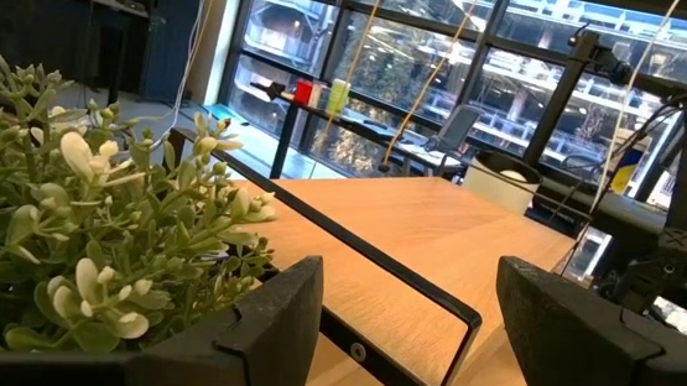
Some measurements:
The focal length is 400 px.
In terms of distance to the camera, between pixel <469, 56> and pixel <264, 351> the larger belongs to pixel <469, 56>.
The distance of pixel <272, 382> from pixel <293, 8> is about 438.6 cm.
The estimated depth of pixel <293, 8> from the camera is 401.5 cm.
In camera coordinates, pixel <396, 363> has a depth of 15.5 cm.
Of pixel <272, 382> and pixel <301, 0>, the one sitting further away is pixel <301, 0>.
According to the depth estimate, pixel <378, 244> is 26.3 cm from the camera.
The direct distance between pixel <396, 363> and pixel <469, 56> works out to 363.0 cm.
